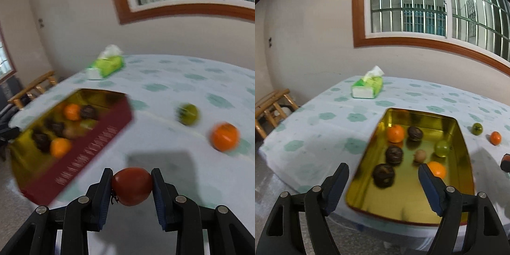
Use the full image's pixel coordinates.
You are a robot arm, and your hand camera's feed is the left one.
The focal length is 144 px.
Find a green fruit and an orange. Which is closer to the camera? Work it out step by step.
Green fruit: at (188, 113), depth ≈ 21.1 cm
Orange: at (224, 137), depth ≈ 15.9 cm
Compare the depths: 15.9 < 21.1
Closer: orange
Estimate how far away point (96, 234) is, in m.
0.133
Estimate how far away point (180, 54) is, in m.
0.732
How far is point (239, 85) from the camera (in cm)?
29.4
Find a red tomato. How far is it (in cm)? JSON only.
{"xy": [132, 187], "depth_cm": 10.1}
